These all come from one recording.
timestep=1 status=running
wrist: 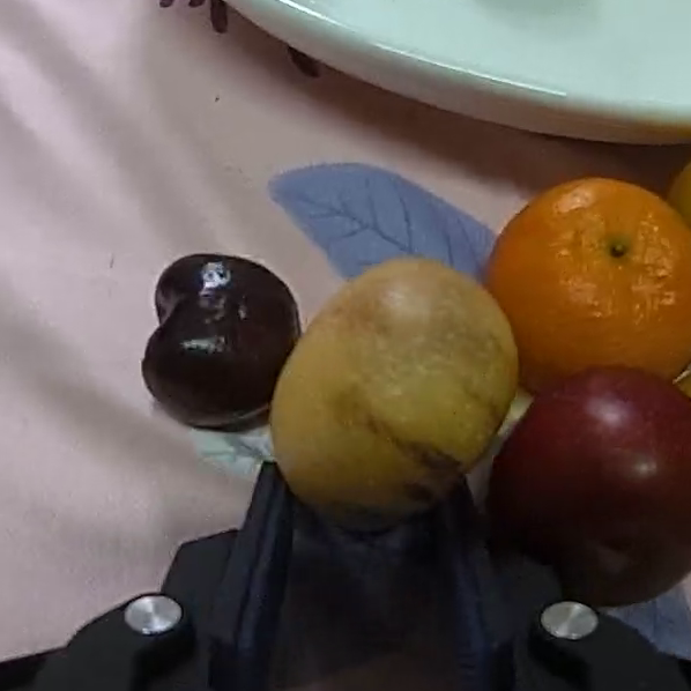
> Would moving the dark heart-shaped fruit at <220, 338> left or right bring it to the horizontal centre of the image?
Right
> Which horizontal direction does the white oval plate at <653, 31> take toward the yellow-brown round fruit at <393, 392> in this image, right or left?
Left
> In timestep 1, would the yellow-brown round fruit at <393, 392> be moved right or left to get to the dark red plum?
Right
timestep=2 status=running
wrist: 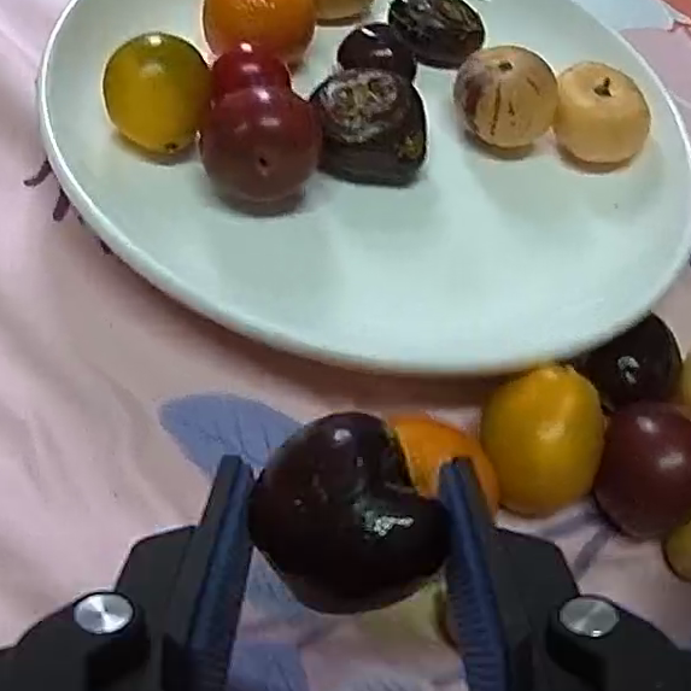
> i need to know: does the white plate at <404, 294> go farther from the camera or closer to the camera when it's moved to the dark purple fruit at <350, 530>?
Closer
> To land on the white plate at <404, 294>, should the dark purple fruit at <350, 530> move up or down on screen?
Up
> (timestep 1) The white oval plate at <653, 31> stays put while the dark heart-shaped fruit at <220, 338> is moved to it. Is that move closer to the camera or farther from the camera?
Farther
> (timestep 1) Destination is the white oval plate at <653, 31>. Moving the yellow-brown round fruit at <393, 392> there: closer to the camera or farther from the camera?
Farther
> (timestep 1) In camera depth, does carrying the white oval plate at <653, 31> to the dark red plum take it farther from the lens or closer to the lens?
Closer
